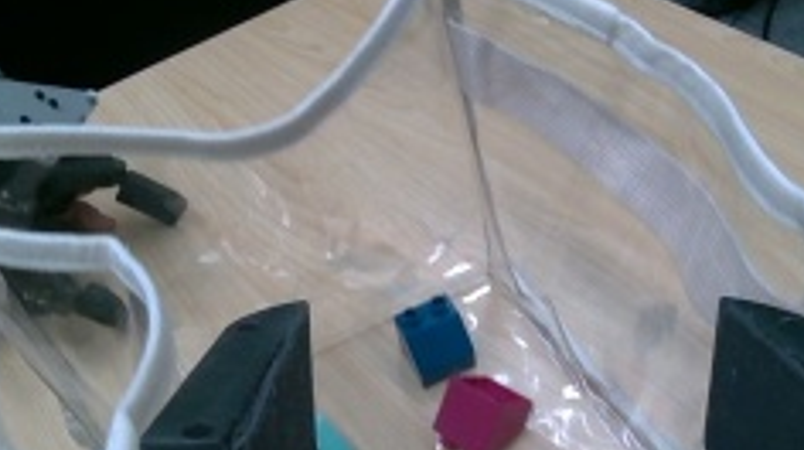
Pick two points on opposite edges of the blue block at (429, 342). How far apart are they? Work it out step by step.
Physical size ≈ 3.3 cm
Edges: (407, 354), (465, 325)
Size in pixels = √((465 - 407)² + (354 - 325)²) = 65 px
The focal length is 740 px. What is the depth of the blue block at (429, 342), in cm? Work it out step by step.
Depth = focal length · physical size / size in pixels = 740 · 3.3 / 65 = 37.6 cm
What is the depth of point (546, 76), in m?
0.28
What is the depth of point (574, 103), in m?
0.28
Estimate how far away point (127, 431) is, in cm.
13.7
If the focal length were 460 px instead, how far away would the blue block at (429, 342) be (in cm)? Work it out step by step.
Depth = focal length · physical size / size in pixels = 460 · 3.3 / 65 = 23.4 cm
